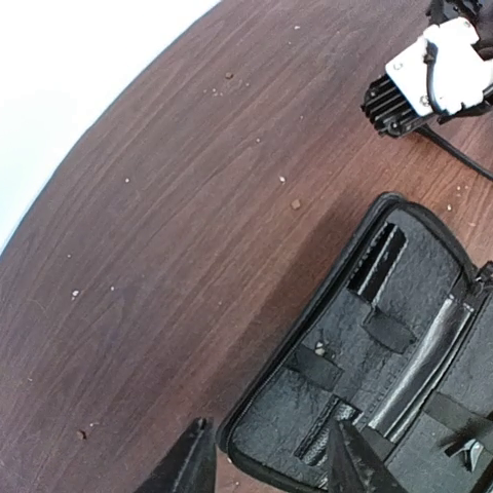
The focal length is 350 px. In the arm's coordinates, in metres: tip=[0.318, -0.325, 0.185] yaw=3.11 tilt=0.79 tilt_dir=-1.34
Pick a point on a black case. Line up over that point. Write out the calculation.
Black case: pixel (410, 346)
Going straight down, the gripper lands at: (322, 398)
Gap right in the image ~ 0.064 m
Gap up in the image ~ 0.033 m
Image right, in the arm's axes = (cos(yaw), sin(yaw)) = (cos(3.11), sin(3.11)) = (-1.000, 0.032)
Image up, in the arm's axes = (-sin(yaw), cos(yaw)) = (-0.032, -1.000)
Move = gap right * image right + gap up * image up = 0.064 * (-1.000, 0.032) + 0.033 * (-0.032, -1.000) = (-0.065, -0.031) m
Target = tip + move = (0.318, -0.325) + (-0.065, -0.031) = (0.253, -0.356) m
Distance to move = sqrt((-0.065)**2 + (-0.031)**2) = 0.072 m
Lined up to begin with (within 0.02 m)? 0.072 >= 0.02, so no
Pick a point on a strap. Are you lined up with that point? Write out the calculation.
Strap: pixel (469, 425)
Going straight down, the gripper lands at: (322, 398)
Gap right in the image ~ 0.110 m
Gap up in the image ~ -0.032 m
Image right, in the arm's axes = (cos(yaw), sin(yaw)) = (cos(3.11), sin(3.11)) = (-1.000, 0.032)
Image up, in the arm's axes = (-sin(yaw), cos(yaw)) = (-0.032, -1.000)
Move = gap right * image right + gap up * image up = 0.110 * (-1.000, 0.032) + (-0.032) * (-0.032, -1.000) = (-0.109, 0.036) m
Target = tip + move = (0.318, -0.325) + (-0.109, 0.036) = (0.209, -0.289) m
Distance to move = sqrt((-0.109)**2 + 0.036**2) = 0.115 m
Lined up (within 0.02 m)? 0.115 >= 0.02, so no
